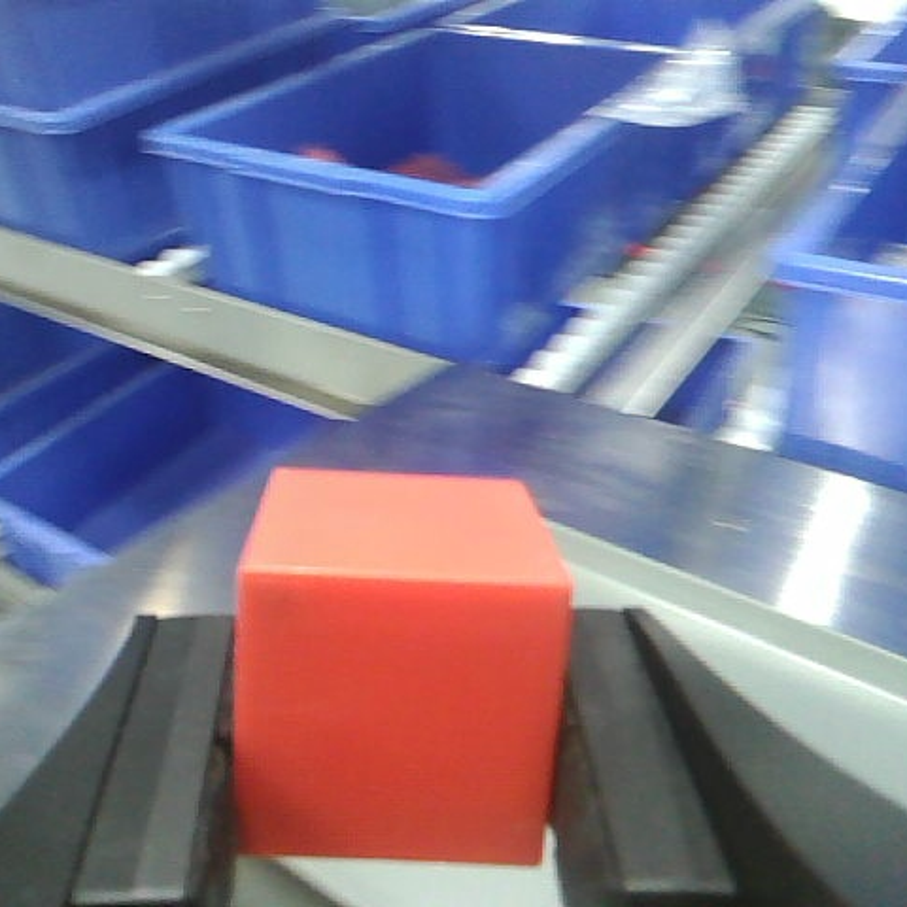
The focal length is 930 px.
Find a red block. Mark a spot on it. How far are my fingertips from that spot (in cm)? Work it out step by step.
Where the fingertips would meet: pixel (386, 654), depth ~ 12.0 cm
Red block: pixel (401, 622), depth ~ 9.7 cm
Forward = object depth - fingertip depth = 9.7 - 12.0 = -2.3 cm
Right of the fingertips ~ 0.2 cm
Down from the fingertips ~ -0.9 cm
Total distance = sqrt(forward**2 + right**2 + down**2) = sqrt((-2.3)**2 + 0.2**2 + (-0.9)**2) = 2.5 cm
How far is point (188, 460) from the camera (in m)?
1.560
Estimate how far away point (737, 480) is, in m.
0.535
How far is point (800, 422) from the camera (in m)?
0.624
